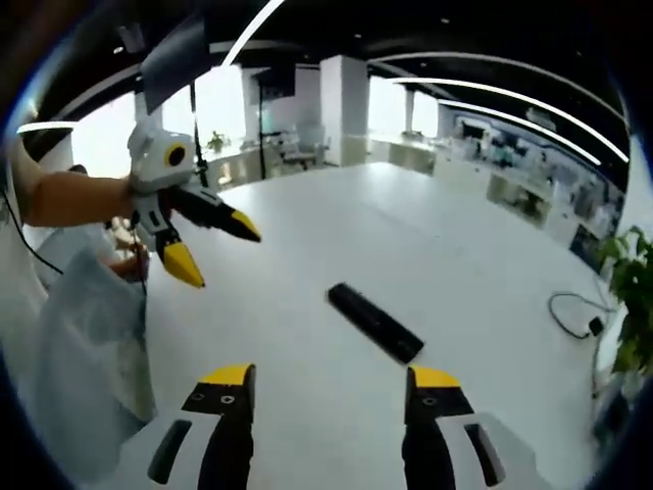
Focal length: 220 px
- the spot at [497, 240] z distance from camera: 18 inches
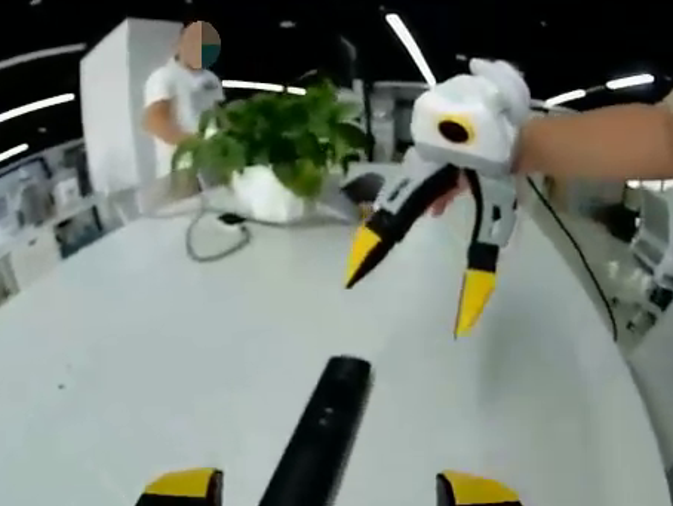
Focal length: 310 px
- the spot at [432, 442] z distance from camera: 7 inches
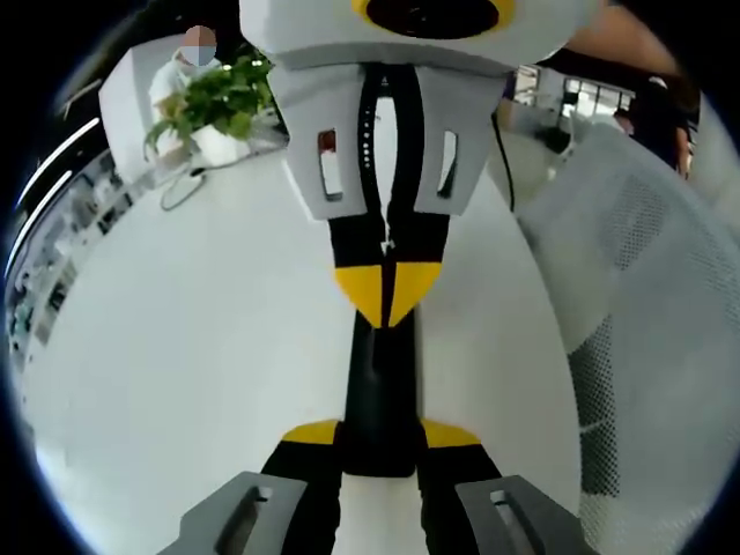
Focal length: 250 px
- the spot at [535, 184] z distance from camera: 67 inches
